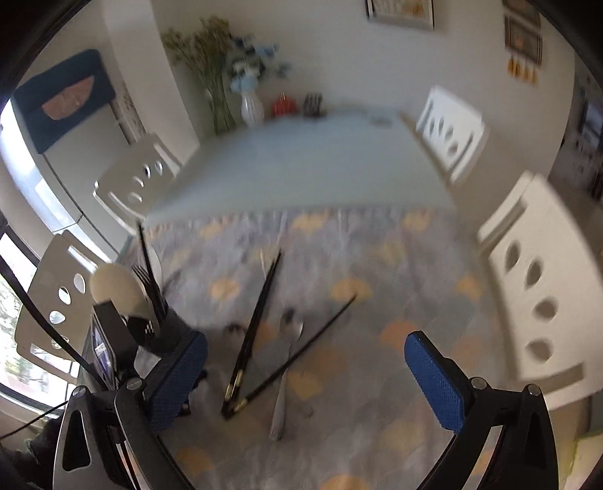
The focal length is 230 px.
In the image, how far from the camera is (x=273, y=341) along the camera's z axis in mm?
303

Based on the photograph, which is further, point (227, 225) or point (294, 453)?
point (227, 225)

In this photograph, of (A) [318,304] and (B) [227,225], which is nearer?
(A) [318,304]

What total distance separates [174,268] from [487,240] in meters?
0.637

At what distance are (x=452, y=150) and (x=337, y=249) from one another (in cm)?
51.2

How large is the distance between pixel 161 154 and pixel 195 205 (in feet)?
1.449

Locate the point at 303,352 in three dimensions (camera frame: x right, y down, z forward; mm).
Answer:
(1, 111, 290)

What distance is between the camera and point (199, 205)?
521 mm

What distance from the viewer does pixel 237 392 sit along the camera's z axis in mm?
263

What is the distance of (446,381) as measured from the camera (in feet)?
0.215

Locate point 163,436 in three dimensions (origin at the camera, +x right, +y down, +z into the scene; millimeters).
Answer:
(-207, 250, 228)

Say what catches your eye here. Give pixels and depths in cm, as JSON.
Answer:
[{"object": "metal spoon", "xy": [279, 409], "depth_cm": 24.8}, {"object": "table", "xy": [302, 166], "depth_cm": 55.1}]

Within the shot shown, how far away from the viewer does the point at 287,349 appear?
29.5 cm

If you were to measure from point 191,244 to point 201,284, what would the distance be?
10.9 centimetres

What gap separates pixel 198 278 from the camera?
38.1cm

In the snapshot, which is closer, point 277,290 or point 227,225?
point 277,290

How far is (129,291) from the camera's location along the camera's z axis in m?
0.237

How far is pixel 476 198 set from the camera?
0.460 meters
